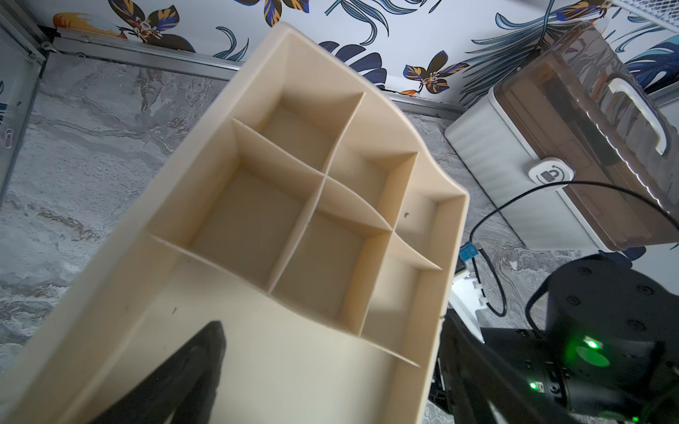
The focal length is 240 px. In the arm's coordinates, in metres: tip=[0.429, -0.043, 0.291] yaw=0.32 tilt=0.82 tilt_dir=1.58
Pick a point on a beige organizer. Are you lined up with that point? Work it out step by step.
Beige organizer: at (270, 171)
Where the gripper would land if lowered vertically: (309, 317)
Gap right in the picture ≈ -0.029 m
Gap up in the picture ≈ 0.074 m
Picture right, in the arm's axes = (cos(yaw), sin(yaw)) = (cos(0.32), sin(0.32)) = (0.949, 0.315)
Picture up, in the arm's axes = (-sin(yaw), cos(yaw)) = (-0.315, 0.949)
Move = gap right · picture right + gap up · picture up = -0.029 · (0.949, 0.315) + 0.074 · (-0.315, 0.949) = (-0.051, 0.061) m
Target = tip + move = (0.429, -0.043) + (-0.051, 0.061) = (0.378, 0.018) m
Distance to move = √((-0.051)² + 0.061²) = 0.080 m
Lined up (within 0.02 m)? 0.080 ≥ 0.02, so no
